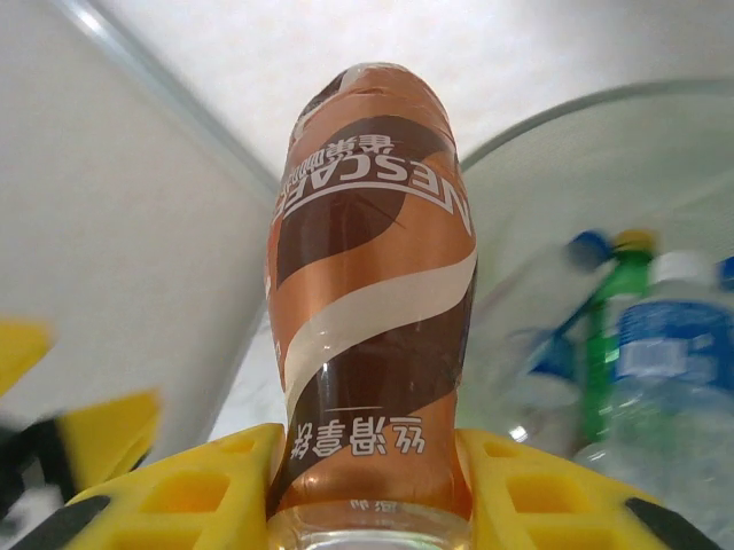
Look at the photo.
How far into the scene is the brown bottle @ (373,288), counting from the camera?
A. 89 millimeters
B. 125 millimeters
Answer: A
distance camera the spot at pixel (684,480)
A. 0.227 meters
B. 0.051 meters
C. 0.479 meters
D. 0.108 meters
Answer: A
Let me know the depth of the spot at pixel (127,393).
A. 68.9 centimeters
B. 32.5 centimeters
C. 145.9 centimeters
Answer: A
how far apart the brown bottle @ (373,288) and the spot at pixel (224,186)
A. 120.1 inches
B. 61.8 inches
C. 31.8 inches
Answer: C
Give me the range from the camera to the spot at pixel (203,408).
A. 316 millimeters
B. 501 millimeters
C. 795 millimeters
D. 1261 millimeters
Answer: C
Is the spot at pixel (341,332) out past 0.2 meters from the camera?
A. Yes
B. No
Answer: B
